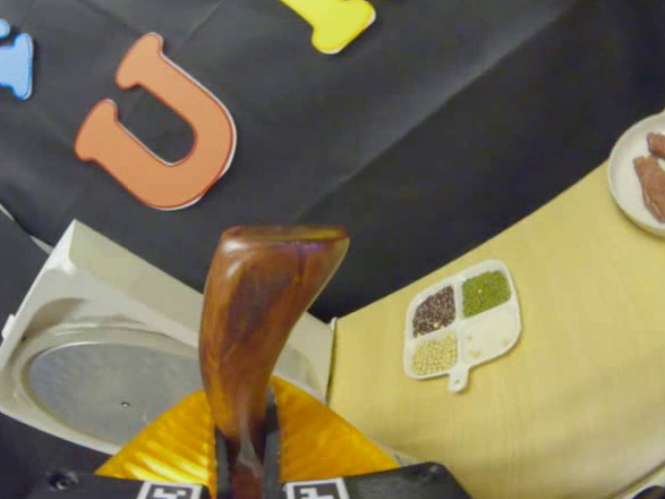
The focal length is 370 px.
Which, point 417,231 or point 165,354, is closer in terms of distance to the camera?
point 165,354

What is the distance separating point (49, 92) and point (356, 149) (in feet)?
1.875

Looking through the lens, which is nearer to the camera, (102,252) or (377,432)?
(102,252)

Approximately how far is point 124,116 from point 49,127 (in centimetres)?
18.1

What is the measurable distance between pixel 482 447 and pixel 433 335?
0.652 feet

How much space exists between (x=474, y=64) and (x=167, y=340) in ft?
1.744

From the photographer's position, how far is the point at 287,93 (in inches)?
19.06

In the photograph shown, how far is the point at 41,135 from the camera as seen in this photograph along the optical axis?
0.500 meters

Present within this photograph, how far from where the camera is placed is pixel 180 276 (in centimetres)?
65.0

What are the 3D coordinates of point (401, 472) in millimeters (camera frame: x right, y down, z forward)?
(21, 59, 70)

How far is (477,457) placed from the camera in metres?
0.289

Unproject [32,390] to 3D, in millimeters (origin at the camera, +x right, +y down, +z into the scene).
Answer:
(-180, 108, 154)

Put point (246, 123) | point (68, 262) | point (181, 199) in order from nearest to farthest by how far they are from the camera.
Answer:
point (68, 262), point (246, 123), point (181, 199)

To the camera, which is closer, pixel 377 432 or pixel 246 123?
pixel 377 432

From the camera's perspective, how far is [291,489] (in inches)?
2.50

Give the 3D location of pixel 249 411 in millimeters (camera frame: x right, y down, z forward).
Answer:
(-21, 52, 92)

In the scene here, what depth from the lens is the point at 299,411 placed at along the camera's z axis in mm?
111

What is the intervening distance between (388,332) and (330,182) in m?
0.279

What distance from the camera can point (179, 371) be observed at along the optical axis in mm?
157

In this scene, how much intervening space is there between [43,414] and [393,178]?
1.758 feet

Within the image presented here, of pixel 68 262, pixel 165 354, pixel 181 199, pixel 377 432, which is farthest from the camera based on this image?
pixel 181 199

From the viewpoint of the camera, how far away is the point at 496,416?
0.316 m

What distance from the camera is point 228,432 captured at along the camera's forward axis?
3.68 inches
